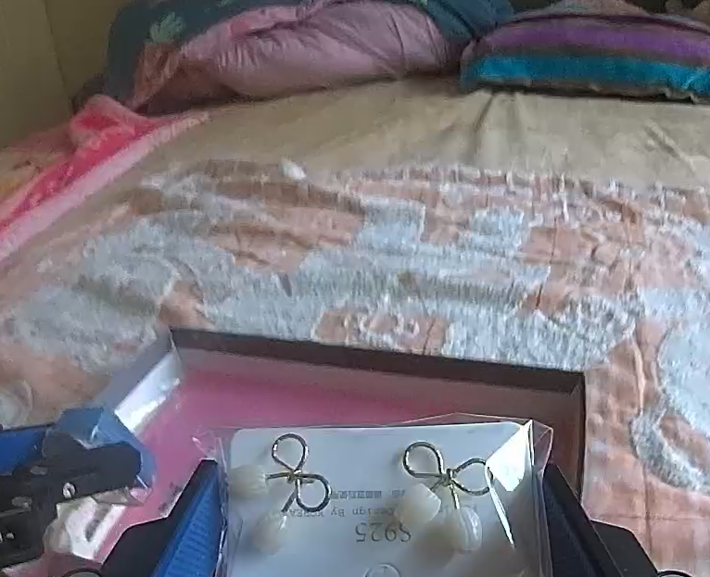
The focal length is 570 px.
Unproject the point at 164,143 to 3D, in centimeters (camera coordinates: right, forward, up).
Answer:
(-39.3, 110.5, 30.4)

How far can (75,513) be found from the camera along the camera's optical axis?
0.271 meters

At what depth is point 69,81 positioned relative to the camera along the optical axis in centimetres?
258.9

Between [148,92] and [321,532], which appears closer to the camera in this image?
[321,532]

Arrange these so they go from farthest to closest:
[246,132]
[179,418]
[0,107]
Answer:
1. [0,107]
2. [246,132]
3. [179,418]

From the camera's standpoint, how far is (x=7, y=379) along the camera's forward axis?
1.449ft

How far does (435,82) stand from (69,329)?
37.88 inches

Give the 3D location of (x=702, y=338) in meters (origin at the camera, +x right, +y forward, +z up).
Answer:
(0.261, 0.371, -0.034)

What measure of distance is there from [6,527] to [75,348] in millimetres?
373

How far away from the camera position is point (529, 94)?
1038mm

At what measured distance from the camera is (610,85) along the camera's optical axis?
96.3 centimetres

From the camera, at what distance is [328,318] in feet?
1.512

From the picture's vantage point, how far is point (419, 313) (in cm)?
45.1

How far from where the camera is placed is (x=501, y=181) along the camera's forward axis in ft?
2.141

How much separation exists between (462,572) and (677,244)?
19.70 inches

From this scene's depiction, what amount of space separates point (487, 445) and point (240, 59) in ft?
4.219

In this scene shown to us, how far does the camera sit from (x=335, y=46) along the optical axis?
3.992ft

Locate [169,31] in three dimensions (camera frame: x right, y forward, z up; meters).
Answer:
(-0.449, 1.223, 0.625)

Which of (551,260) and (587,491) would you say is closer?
(587,491)

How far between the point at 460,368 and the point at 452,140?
1.897ft

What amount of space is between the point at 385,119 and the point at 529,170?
14.51 inches

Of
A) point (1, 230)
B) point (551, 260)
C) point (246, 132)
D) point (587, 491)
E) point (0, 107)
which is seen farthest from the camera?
point (0, 107)

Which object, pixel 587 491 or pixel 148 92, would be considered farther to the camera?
pixel 148 92
